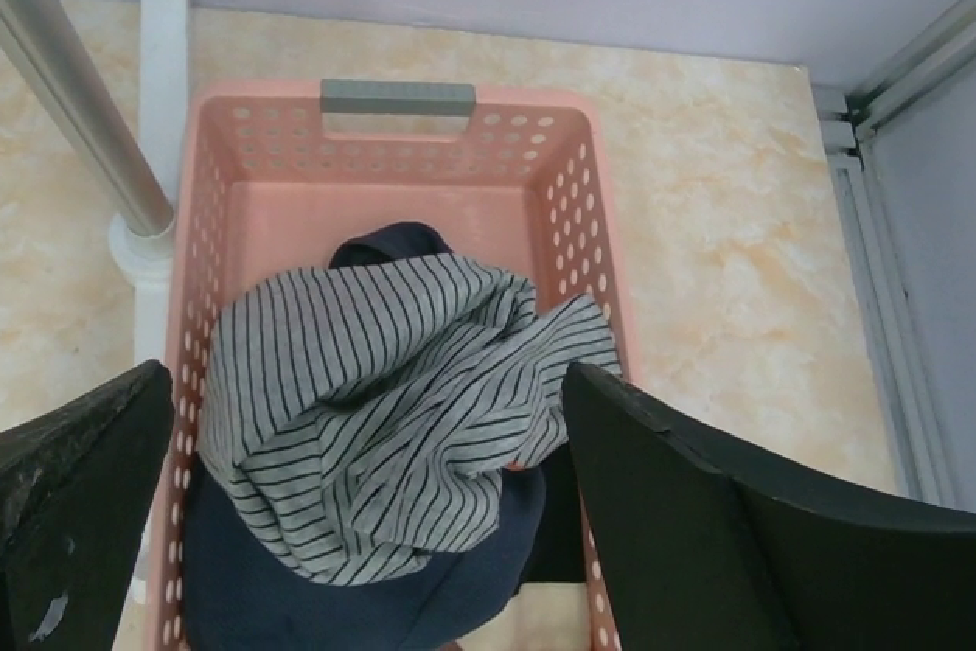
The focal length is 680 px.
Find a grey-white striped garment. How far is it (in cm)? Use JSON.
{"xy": [387, 367], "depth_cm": 26.2}
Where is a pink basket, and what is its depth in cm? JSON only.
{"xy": [291, 185], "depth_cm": 41.0}
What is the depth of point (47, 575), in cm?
9.1
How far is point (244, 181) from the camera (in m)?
0.404
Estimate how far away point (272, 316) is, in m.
0.292
